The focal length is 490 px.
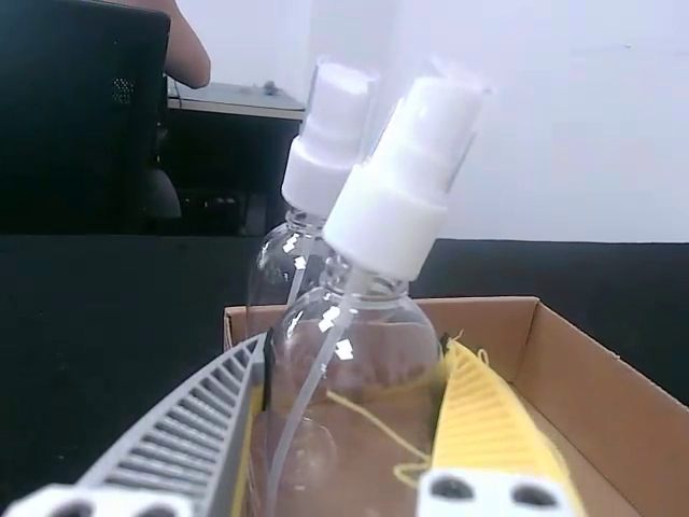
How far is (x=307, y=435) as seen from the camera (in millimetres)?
114

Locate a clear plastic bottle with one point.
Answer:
(361, 324)

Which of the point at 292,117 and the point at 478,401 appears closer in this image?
the point at 478,401

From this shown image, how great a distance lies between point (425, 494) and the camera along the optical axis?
2.89 inches

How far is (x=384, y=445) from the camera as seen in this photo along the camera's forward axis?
11.1 centimetres

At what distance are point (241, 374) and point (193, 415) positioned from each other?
0.68 inches

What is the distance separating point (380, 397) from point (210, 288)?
27.7 centimetres

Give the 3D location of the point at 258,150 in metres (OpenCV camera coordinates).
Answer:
(-0.261, -0.367, 1.748)

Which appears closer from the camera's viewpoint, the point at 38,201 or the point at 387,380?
the point at 387,380

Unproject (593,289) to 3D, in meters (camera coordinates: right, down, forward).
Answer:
(0.249, 0.034, 0.468)

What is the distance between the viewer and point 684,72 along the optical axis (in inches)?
27.62

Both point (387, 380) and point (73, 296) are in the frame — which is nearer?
point (387, 380)

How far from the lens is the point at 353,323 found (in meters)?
0.110

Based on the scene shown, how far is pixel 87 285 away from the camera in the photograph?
13.60 inches

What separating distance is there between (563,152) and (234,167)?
1.151m

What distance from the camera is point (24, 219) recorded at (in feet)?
1.979

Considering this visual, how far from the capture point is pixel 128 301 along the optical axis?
33.3 centimetres

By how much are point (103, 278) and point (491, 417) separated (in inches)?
12.93
